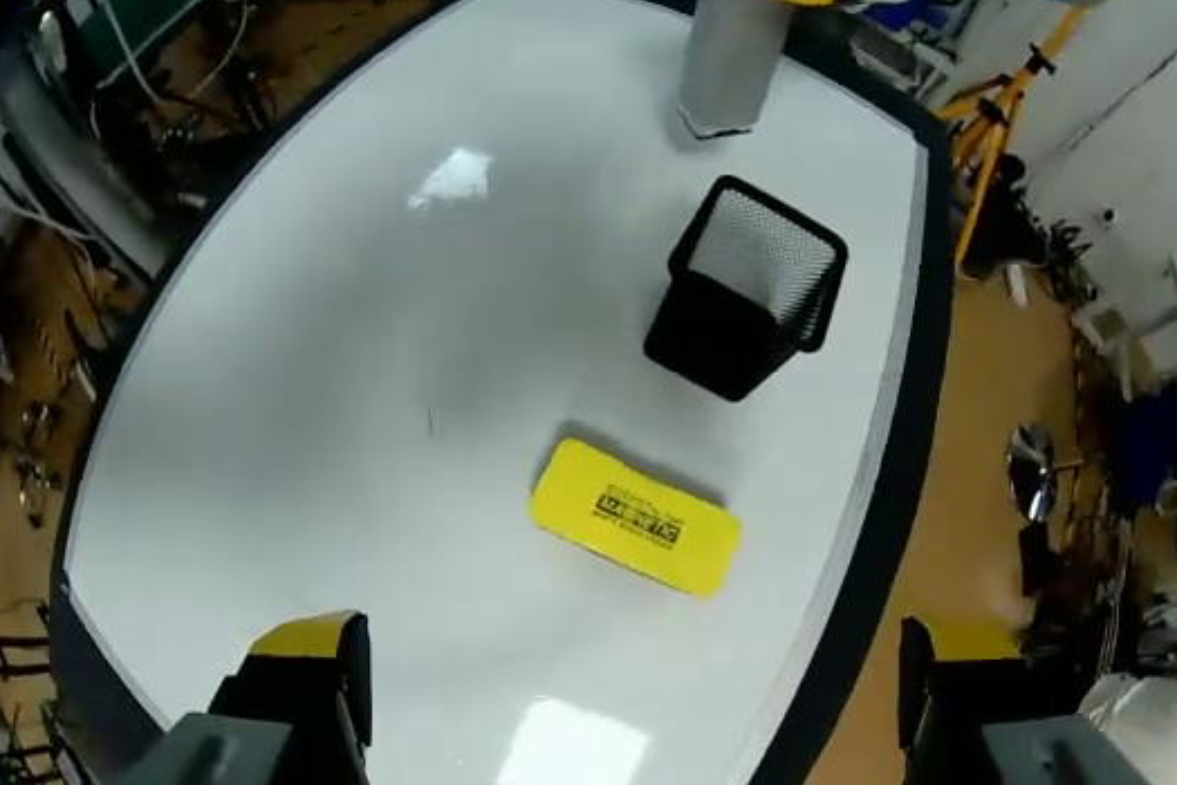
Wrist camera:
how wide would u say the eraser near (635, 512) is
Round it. 5 centimetres
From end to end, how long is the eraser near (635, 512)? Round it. 11 centimetres
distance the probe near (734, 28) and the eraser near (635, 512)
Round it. 27 centimetres
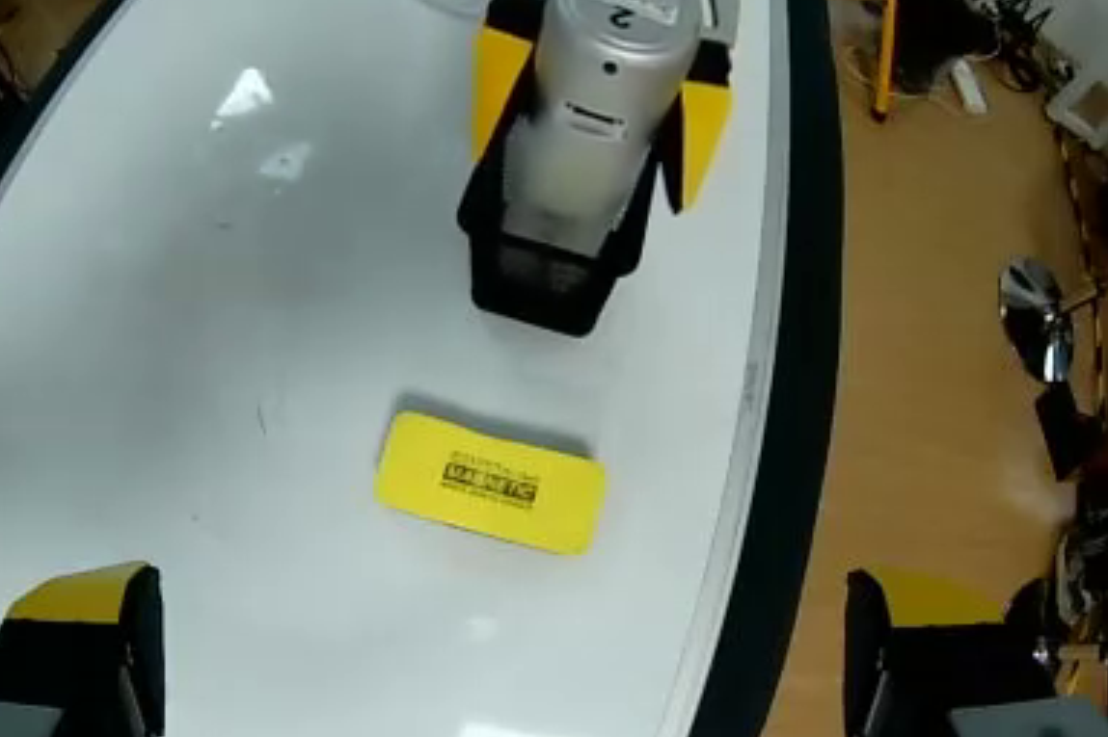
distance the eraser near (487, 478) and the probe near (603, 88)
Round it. 19 centimetres
